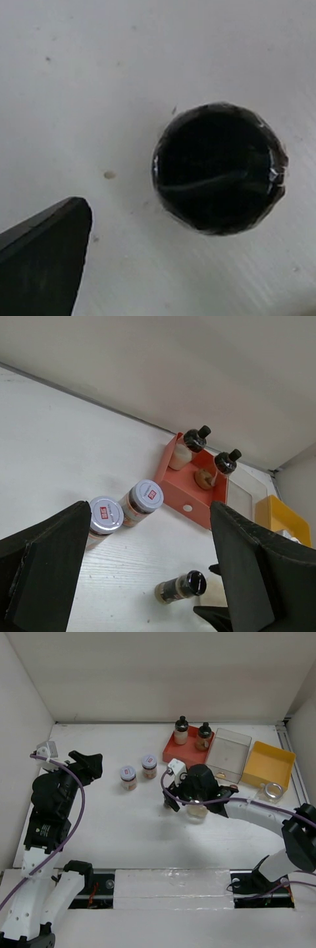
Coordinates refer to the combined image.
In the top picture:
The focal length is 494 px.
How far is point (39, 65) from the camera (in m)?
0.261
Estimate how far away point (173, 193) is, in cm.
14.9
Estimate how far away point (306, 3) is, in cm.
26.3
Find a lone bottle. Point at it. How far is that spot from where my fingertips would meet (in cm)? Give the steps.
Where the fingertips would meet: pixel (212, 205), depth: about 14.9 cm
Lone bottle: pixel (221, 168), depth: about 14.9 cm
Ahead = object depth - fingertip depth = 14.9 - 14.9 = 0.0 cm
Right of the fingertips: about 0.3 cm
Down from the fingertips: about -1.1 cm
Straight-line distance = sqrt(ahead^2 + right^2 + down^2) = sqrt(0.0^2 + 0.3^2 + (-1.1)^2) = 1.1 cm
